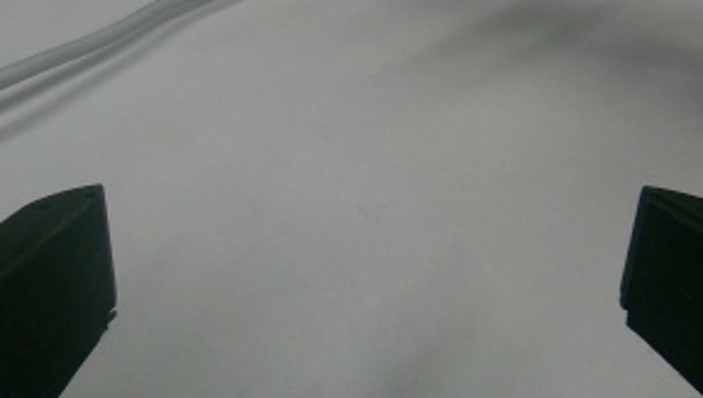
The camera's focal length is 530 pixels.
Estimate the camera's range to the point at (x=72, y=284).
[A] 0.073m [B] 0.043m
[A] 0.073m
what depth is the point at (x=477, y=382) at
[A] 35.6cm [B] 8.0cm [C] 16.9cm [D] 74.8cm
[C] 16.9cm
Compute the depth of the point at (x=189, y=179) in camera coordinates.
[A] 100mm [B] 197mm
[B] 197mm
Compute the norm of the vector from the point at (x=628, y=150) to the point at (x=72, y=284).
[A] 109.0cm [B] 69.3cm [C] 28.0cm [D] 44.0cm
[C] 28.0cm
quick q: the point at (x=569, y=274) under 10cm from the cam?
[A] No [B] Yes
[A] No
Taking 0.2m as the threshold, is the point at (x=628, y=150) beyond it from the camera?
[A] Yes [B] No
[A] Yes
